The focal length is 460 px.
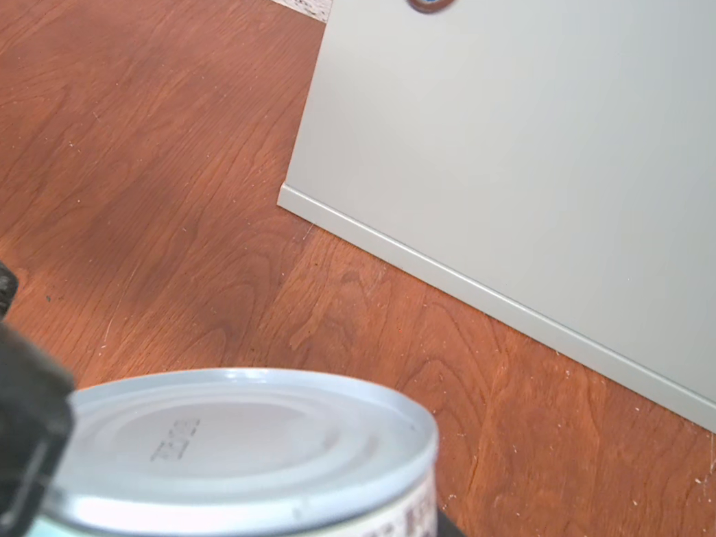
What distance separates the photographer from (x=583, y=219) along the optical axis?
0.289 m

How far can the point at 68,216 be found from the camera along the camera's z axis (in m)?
0.289

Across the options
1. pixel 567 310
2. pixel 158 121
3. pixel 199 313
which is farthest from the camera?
pixel 158 121

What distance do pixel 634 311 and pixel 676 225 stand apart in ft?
0.206

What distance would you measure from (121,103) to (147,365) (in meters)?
0.232

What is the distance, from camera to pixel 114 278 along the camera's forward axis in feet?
0.914

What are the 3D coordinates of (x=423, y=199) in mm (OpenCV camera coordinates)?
(36, -40, 312)

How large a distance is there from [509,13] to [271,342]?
20.1 centimetres

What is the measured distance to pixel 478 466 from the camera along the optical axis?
0.300 m

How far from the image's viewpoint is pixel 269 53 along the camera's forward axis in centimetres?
45.7

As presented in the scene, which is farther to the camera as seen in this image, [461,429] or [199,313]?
[461,429]

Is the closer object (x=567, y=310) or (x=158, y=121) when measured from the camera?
(x=567, y=310)

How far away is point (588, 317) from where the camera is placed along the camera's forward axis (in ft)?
1.105

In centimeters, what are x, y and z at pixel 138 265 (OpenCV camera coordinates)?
(-14.9, -0.2, 28.9)

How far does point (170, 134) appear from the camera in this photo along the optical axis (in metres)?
0.360

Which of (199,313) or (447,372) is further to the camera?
(447,372)

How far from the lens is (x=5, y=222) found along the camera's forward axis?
0.886 ft

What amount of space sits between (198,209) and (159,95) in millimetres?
129

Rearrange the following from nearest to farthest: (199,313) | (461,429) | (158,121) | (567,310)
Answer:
(199,313) < (461,429) < (567,310) < (158,121)

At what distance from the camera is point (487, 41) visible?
0.238 metres

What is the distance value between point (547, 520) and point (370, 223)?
189 millimetres

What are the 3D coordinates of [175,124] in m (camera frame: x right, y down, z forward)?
(-0.155, -0.116, 0.369)

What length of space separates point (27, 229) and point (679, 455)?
438 mm
